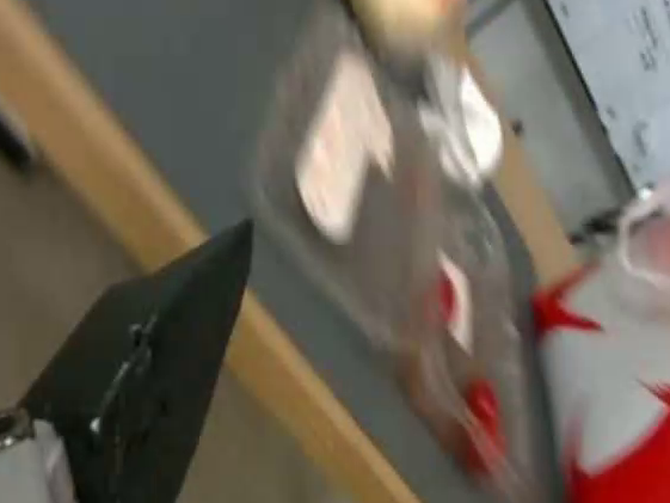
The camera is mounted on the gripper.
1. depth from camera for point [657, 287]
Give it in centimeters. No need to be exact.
43
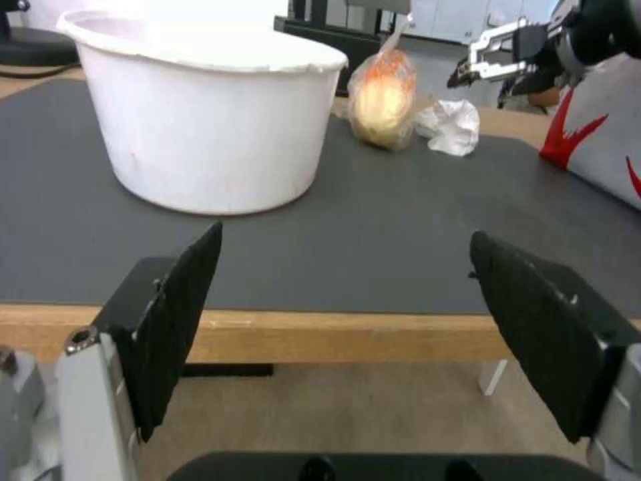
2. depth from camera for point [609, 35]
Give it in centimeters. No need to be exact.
27
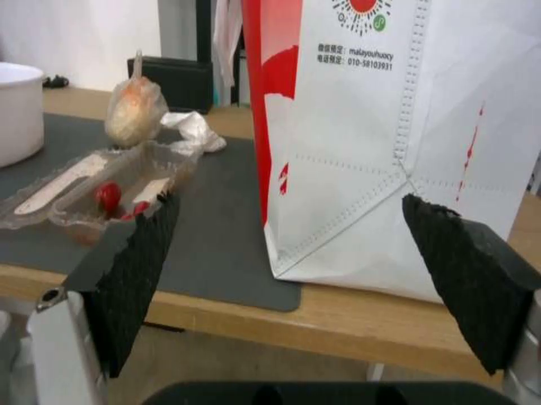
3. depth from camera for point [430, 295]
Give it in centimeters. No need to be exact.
25
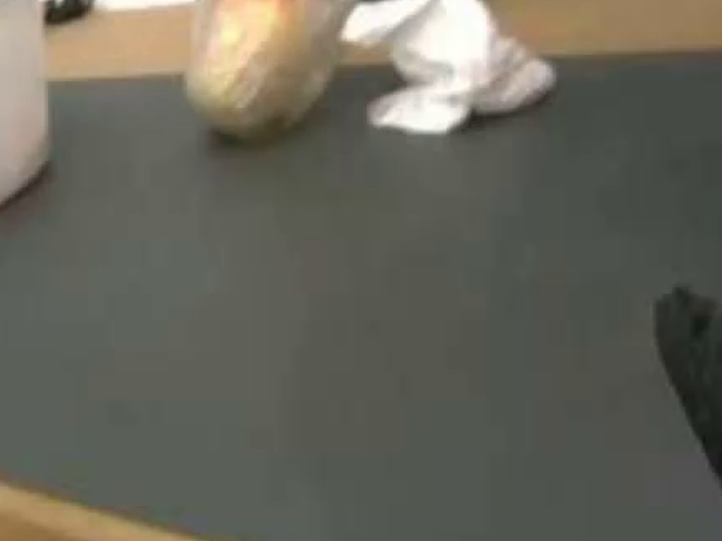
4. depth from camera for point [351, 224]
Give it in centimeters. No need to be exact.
36
